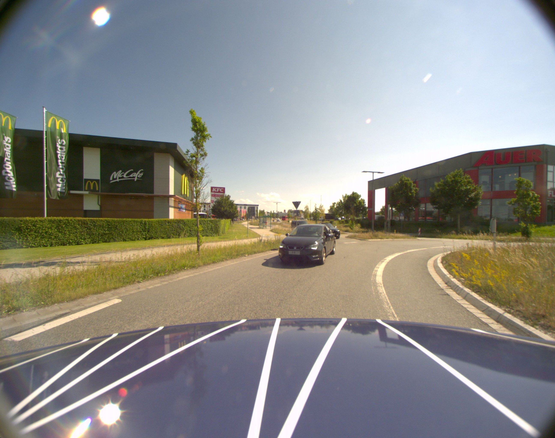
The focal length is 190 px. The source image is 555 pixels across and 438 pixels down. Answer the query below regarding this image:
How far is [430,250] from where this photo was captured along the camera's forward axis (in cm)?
1150

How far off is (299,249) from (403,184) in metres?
34.0

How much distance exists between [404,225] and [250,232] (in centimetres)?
2638

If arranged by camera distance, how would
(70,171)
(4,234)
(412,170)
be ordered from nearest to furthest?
(4,234)
(70,171)
(412,170)

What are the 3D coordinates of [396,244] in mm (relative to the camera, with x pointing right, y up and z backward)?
(8804, -1758, -14593)

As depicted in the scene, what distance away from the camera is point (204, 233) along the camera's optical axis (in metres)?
18.0

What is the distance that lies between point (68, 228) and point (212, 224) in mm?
9463

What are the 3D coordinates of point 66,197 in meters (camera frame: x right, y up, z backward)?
(-17.47, 1.99, -16.07)

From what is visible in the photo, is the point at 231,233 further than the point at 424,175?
No

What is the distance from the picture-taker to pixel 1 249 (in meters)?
9.42

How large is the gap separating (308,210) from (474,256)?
69684mm

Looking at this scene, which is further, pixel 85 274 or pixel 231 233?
pixel 231 233

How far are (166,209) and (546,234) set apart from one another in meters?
42.2

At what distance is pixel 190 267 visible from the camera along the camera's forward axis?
672 centimetres

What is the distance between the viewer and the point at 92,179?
64.2 ft

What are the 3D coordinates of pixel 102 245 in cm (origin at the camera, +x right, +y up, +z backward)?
(-1095, -152, -1212)

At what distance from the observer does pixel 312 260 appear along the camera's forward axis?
7.01 m

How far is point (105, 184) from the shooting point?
19.8 m

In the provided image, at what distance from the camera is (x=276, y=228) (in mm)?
29805

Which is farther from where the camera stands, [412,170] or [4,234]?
[412,170]

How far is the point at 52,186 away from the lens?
608 inches

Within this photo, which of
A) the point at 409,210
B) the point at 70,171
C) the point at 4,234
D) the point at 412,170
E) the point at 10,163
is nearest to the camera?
the point at 4,234

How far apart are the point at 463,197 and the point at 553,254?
896 inches
